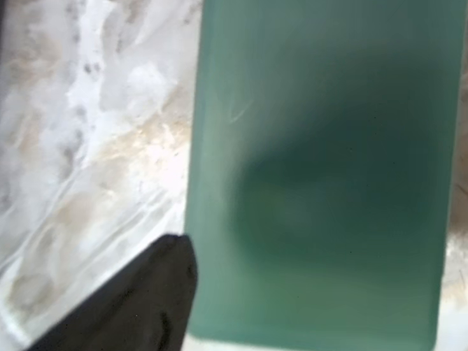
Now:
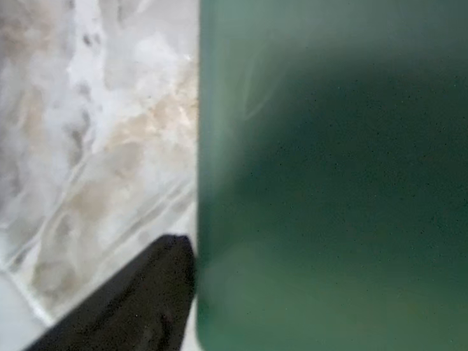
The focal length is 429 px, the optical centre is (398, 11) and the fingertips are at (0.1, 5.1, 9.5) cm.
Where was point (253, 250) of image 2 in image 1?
[237, 233]
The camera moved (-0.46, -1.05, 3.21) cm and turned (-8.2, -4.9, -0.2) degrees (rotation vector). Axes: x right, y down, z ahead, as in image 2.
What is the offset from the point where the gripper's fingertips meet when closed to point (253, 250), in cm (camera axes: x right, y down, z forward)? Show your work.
Match in image 1: (237, 233)
Lens distortion: small
With the camera's turn undone = (237, 233) rotated by (8.2, 4.9, 0.2) degrees = (285, 155)
Parallax in y = 155 − 250 = -95 px
Pixels from centre = 155 − 11 = 144 px
Depth = (focal length × move down − pixels from centre × move ahead) / parallax = (429 × (-1.05) − 144 × 3.21) / (-95) = (-450.45 − 462.24) / (-95) = -912.69 / (-95) = 9.6 cm
Right of the camera ≈ -3.2 cm
Down from the camera ≈ 5.0 cm
Offset = (right, down, depth) − fingertips = (-3.2, 5.0, 9.6) − (0.1, 5.1, 9.5) = (-3.3, -0.1, 0.1) cm
Is that point where the fingertips would close? maybe
